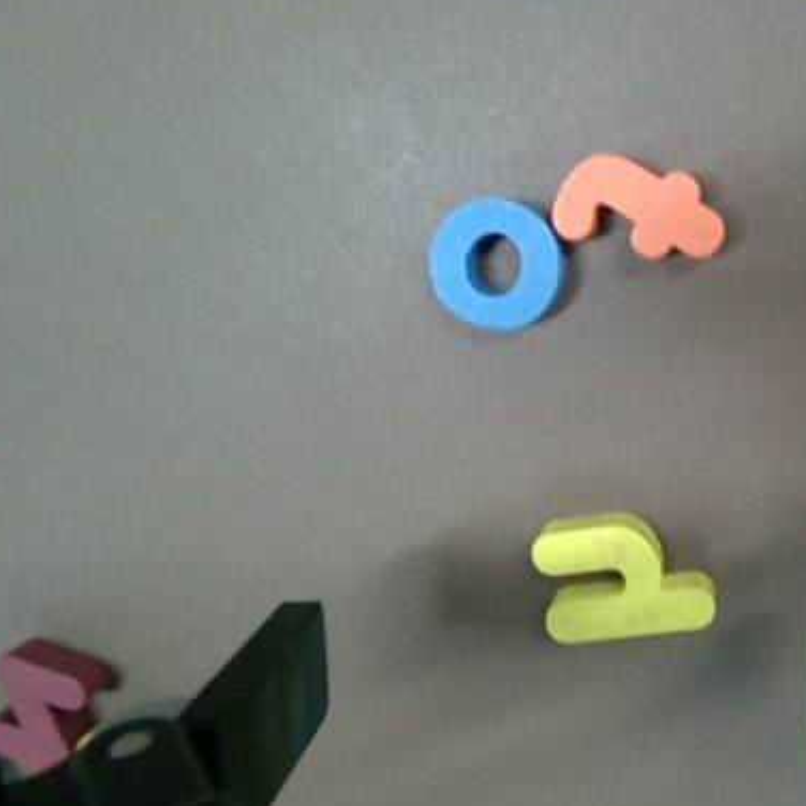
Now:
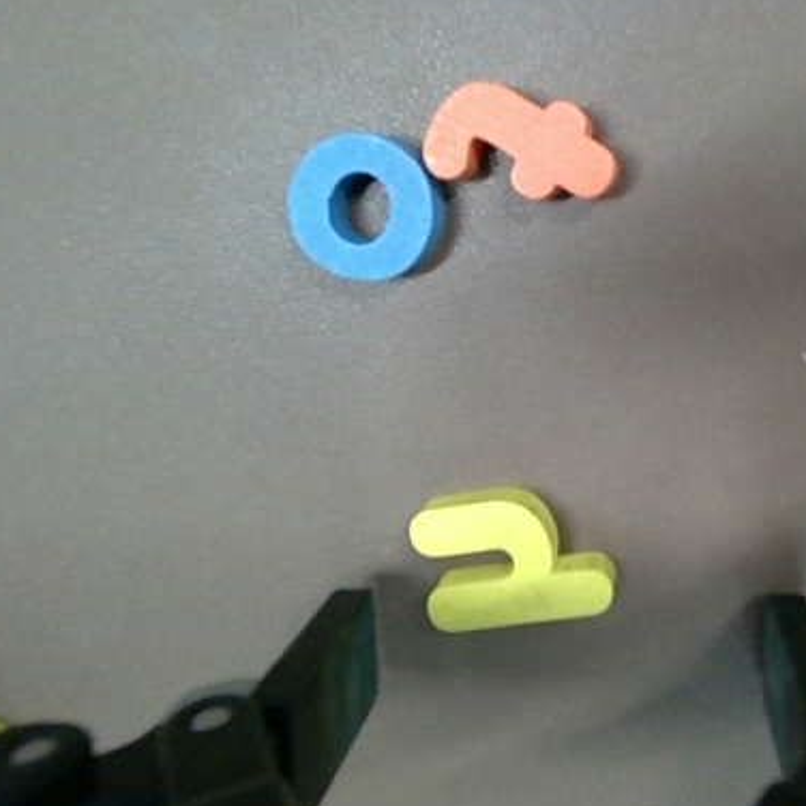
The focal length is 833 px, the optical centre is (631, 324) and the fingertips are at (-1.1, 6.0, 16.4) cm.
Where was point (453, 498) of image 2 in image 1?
[568, 522]
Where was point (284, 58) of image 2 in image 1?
[423, 130]
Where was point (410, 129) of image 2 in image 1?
[537, 193]
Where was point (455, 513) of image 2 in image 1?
[571, 536]
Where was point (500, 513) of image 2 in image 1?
[612, 536]
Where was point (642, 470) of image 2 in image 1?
[741, 498]
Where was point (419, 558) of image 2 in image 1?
[538, 577]
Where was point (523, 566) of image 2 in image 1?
[634, 585]
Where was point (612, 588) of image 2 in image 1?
[713, 605]
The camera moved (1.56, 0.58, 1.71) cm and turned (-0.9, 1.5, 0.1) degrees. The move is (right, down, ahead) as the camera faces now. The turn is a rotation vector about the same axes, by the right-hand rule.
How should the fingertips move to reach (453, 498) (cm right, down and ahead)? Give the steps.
Match in image 1: (568, 522)
Lens distortion: small
Corrected for the turn = (568, 522) rotated by (0.9, -1.5, -0.1) degrees = (547, 509)
Disparity in x = 547 − 453 = 94 px
Pixels from centre = 547 − 631 = -84 px
Depth = (focal length × move right − pixels from centre × move ahead) / disparity = (833 × 1.56 − (-84) × 1.71) / 94 = (1299.48 − (-143.64)) / 94 = 1443.12 / 94 = 15.4 cm
Right of the camera = (x − centre x) × depth / focal length = (453 − 631) × 15.4 / 833 = -3.3 cm
Down from the camera = (y − centre y) × depth / focal length = (498 − 324) × 15.4 / 833 = 3.2 cm
From the fingertips = (right, down, depth) − fingertips = (-3.3, 3.2, 15.4) − (-1.1, 6.0, 16.4) = (-2.2, -2.8, -1.0) cm
Is that point where the fingertips would close? no
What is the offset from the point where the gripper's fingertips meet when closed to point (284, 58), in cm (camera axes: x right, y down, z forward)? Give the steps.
Match in image 1: (423, 130)
Lens distortion: small
Corrected for the turn = (423, 130) rotated by (0.9, -1.5, -0.1) degrees = (398, 115)
Disparity in x = 398 − 284 = 114 px
Pixels from centre = 398 − 631 = -233 px
Depth = (focal length × move right − pixels from centre × move ahead) / disparity = (833 × 1.56 − (-233) × 1.71) / 114 = (1299.48 − (-398.43)) / 114 = 1697.91 / 114 = 14.9 cm
Right of the camera = (x − centre x) × depth / focal length = (284 − 631) × 14.9 / 833 = -6.2 cm
Down from the camera = (y − centre y) × depth / focal length = (58 − 324) × 14.9 / 833 = -4.8 cm
From the fingertips = (right, down, depth) − fingertips = (-6.2, -4.8, 14.9) − (-1.1, 6.0, 16.4) = (-5.1, -10.8, -1.5) cm
Is that point where the fingertips would close? no
